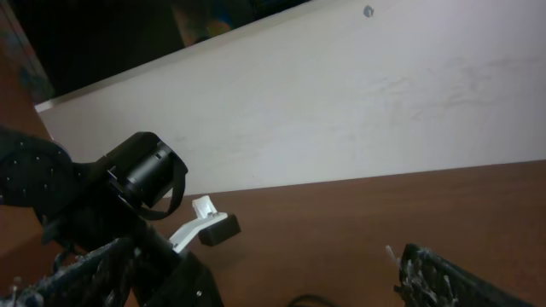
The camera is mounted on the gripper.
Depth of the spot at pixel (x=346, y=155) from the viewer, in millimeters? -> Depth: 625 mm.
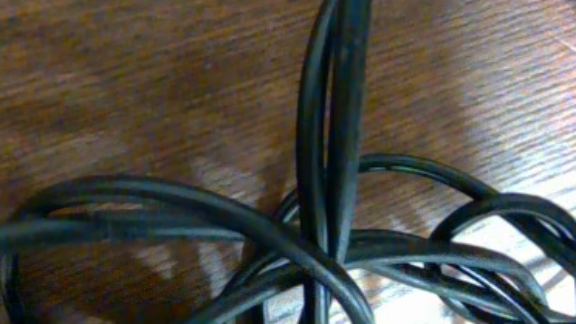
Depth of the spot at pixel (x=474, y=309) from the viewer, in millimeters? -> Depth: 136 mm.
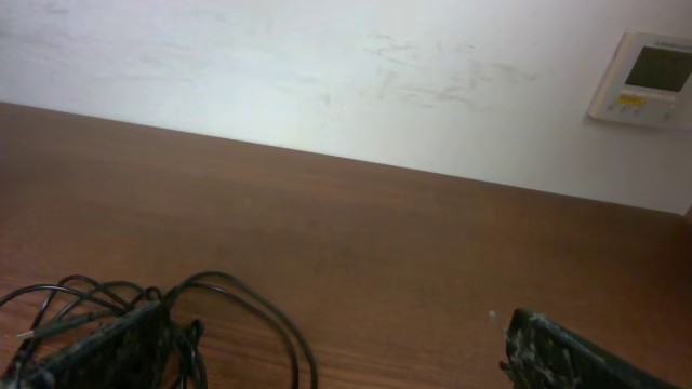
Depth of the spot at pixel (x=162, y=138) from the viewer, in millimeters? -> Depth: 601 mm.
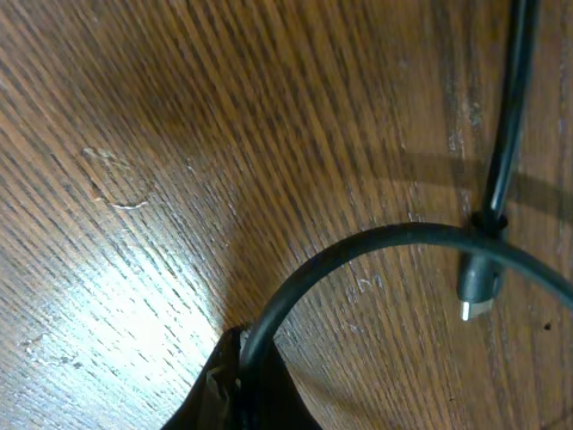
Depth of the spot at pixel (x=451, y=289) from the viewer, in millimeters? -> Depth: 96 mm.
